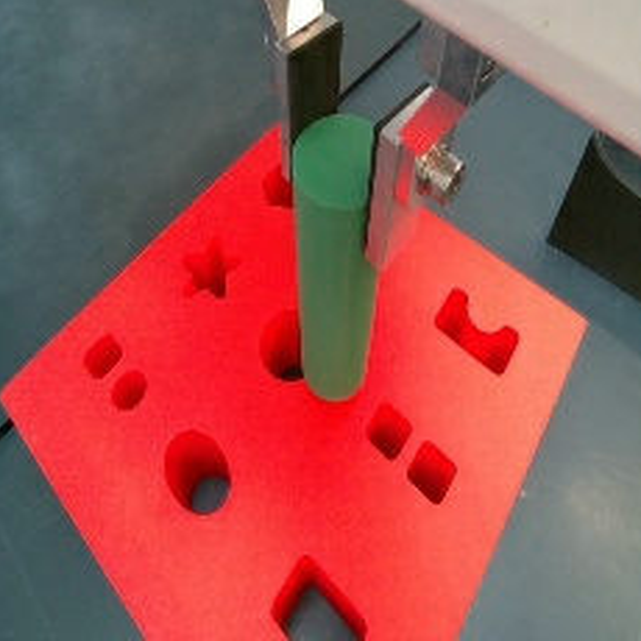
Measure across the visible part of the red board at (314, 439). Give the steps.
Real size ≈ 23.8 cm
Edges: (81, 316), (500, 537)
Size in pixels = √((500 - 81)² + (537 - 316)²) = 474 px
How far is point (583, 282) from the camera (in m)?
0.32
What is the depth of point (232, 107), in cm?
35.8
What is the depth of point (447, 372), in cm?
23.0
